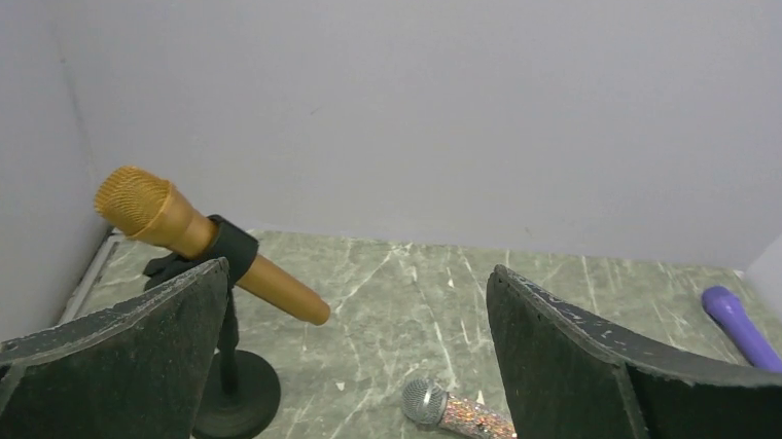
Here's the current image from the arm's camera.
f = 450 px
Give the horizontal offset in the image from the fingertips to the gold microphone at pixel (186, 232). 0.131 metres left.
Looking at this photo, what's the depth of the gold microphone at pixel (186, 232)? The depth is 0.322 metres.
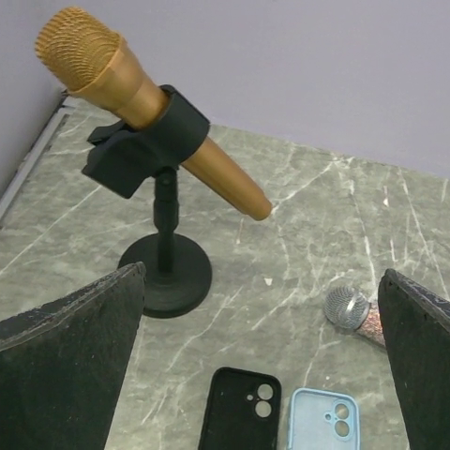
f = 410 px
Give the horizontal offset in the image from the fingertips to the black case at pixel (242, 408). 0.031 metres left.
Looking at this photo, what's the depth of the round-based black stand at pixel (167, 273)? The depth is 0.470 metres.
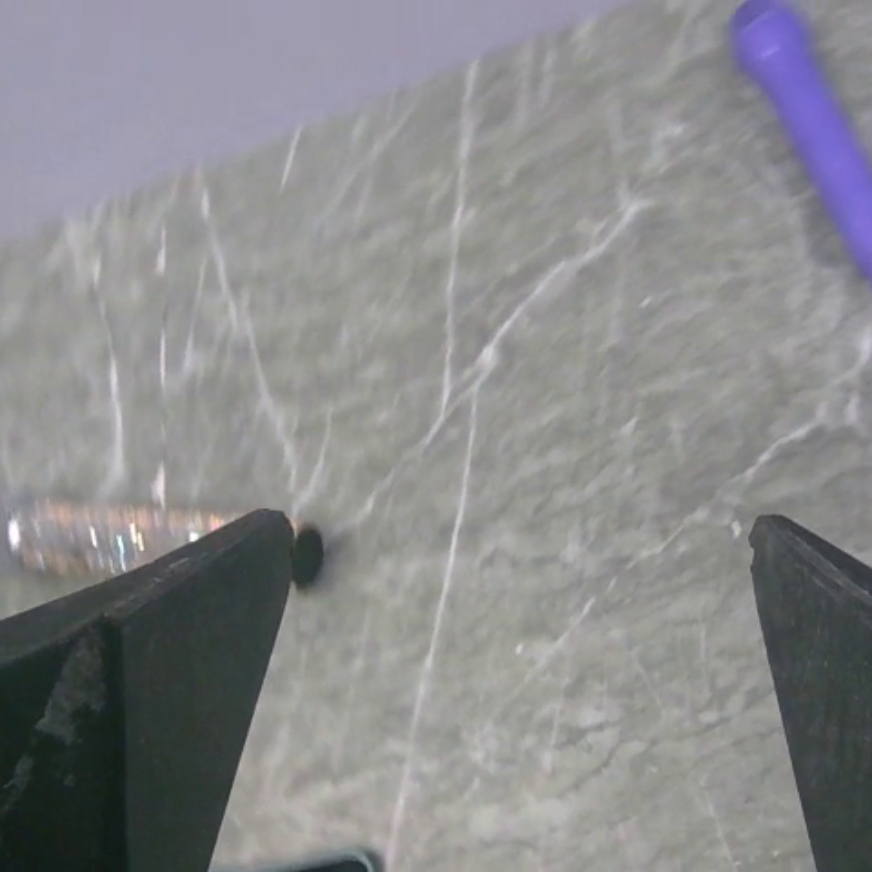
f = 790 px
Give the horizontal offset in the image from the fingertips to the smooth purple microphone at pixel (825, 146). 0.169 metres right.
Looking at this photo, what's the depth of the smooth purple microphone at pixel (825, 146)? The depth is 0.464 metres.
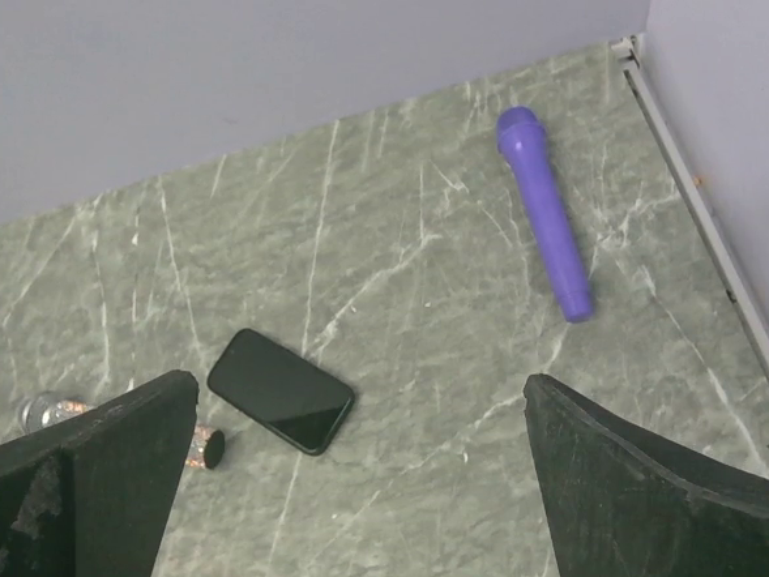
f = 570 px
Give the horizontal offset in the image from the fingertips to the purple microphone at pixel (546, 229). 0.163 metres right.
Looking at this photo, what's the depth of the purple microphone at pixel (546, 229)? The depth is 0.536 metres.
